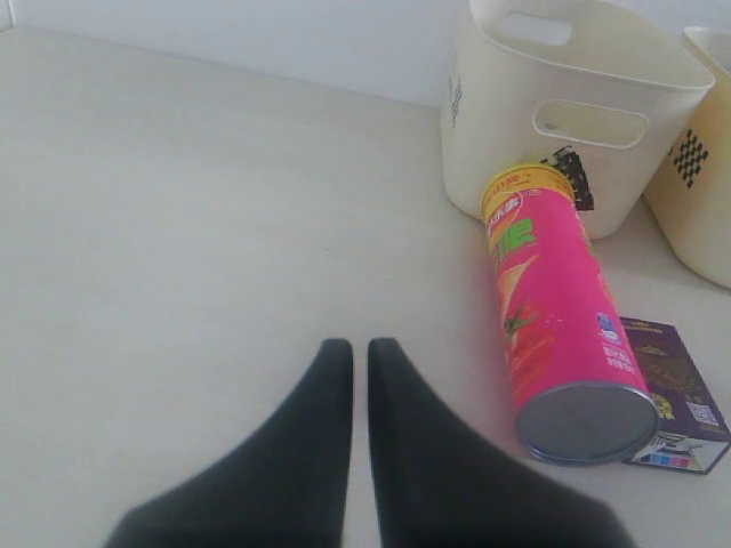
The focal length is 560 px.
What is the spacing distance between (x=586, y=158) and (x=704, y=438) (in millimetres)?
210

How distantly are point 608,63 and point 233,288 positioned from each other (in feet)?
1.44

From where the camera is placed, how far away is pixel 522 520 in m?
0.05

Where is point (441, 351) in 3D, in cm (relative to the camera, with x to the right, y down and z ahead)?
(4.9, 6.5, 35.4)

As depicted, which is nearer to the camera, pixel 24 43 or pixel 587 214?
pixel 587 214

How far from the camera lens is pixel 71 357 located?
1.010 ft

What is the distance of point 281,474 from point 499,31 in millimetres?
611

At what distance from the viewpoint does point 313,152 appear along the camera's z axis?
0.53 m

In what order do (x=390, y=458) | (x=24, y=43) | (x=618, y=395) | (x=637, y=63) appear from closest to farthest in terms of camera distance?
(x=390, y=458), (x=618, y=395), (x=637, y=63), (x=24, y=43)

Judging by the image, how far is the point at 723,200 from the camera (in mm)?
426

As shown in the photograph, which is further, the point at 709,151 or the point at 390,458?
the point at 709,151

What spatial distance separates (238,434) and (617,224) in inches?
13.98

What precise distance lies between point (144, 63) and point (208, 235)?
1.043ft

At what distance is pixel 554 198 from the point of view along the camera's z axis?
39.6 cm

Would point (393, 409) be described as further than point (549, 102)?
No

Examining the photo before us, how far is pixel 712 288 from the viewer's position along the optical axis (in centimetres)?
45.9

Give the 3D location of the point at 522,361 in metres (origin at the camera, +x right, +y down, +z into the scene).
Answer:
(0.082, 0.058, 0.291)

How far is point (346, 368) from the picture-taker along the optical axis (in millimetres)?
102

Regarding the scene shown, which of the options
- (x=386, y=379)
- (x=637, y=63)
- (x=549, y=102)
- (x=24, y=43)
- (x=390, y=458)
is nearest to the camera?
(x=390, y=458)

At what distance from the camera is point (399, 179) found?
51.5 centimetres

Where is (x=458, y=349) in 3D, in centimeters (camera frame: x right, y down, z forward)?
(6.0, 6.4, 35.8)

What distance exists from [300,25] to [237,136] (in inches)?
6.83

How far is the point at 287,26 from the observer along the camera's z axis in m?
0.62
